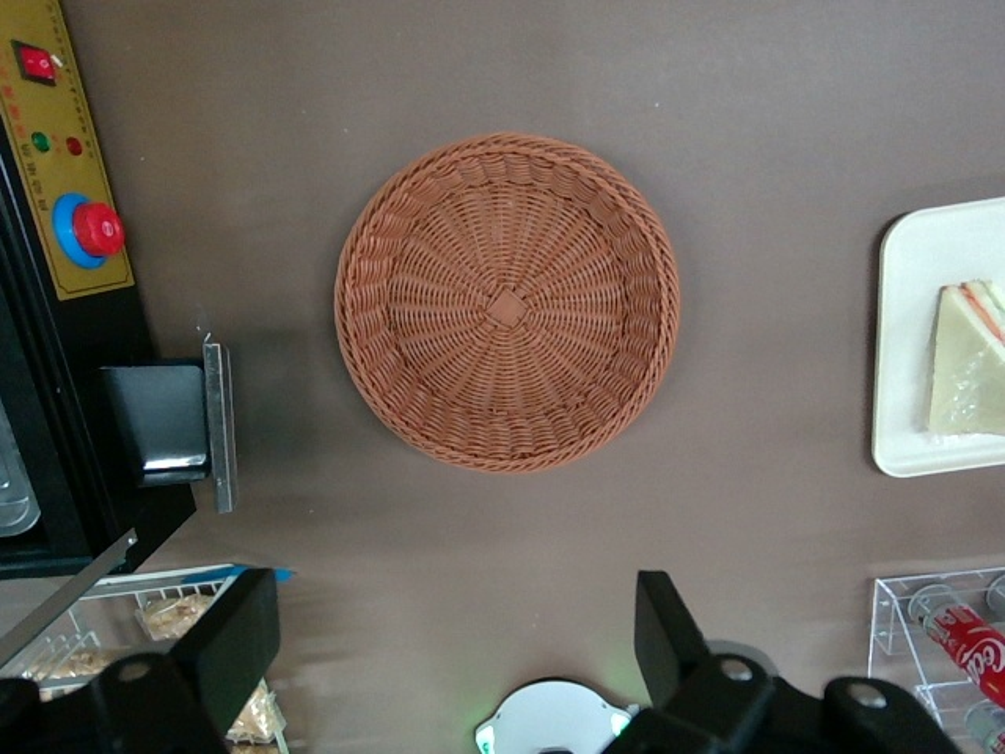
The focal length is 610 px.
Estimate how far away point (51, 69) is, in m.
0.47
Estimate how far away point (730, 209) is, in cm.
54.3
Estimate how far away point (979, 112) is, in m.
0.52
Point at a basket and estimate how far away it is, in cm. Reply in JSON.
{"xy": [506, 302], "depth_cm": 55.4}
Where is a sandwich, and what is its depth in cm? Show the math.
Position in the image: (968, 362)
Edge pixels: (966, 281), (966, 434)
Span in pixels = 434 − 281 = 153 px
True span ≈ 14.8 cm
Distance from the camera = focal length × true span ÷ span in pixels = 610 × 14.8 ÷ 153 = 59.0 cm
